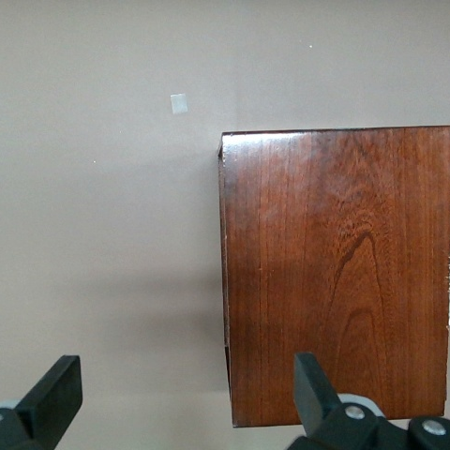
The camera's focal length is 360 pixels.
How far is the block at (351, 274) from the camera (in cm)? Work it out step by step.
Physical size ≈ 25.6 cm
Opposite edges: (223, 279), (448, 272)
Apparent size = √((448 - 223)² + (279 - 272)²) = 225 px
Distance from the camera = focal length · physical size / apparent size = 360 · 25.6 / 225 = 41.0 cm
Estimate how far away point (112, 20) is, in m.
0.563
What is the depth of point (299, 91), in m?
0.585
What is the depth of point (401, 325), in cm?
41.7
